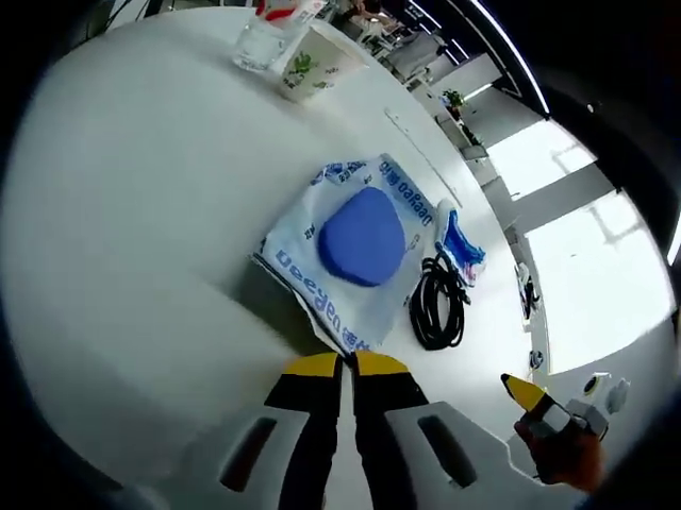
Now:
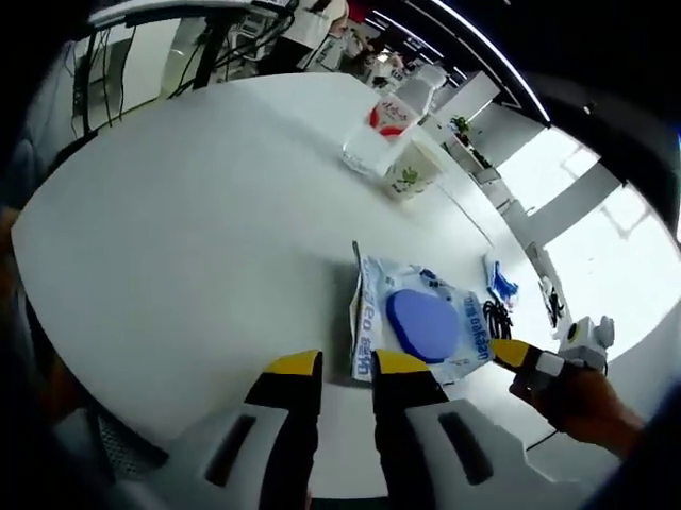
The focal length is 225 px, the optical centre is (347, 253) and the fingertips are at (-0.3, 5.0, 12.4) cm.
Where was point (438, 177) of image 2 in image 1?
[345, 63]
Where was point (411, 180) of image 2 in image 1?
[303, 68]
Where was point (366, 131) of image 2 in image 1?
[253, 20]
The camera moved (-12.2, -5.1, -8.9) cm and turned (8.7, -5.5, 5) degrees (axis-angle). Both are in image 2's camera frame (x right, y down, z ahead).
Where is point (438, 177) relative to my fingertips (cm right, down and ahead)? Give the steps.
Match in image 1: (345, 63)
Lens distortion: too large to triangulate
Depth by eye: about 27.0 cm
Right of the camera: about 12.1 cm
Down from the camera: about -10.0 cm
Offset = (right, down, depth) - fingertips = (12.1, -10.0, 27.0) - (-0.3, 5.0, 12.4) = (12.4, -15.0, 14.6) cm
Between the fingers? no
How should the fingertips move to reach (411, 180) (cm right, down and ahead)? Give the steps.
Match in image 1: (303, 68)
Lens distortion: too large to triangulate
Depth by eye: about 27.6 cm
Right of the camera: about 8.3 cm
Down from the camera: about -9.6 cm
Offset = (right, down, depth) - fingertips = (8.3, -9.6, 27.6) - (-0.3, 5.0, 12.4) = (8.6, -14.6, 15.2) cm
Between the fingers? no
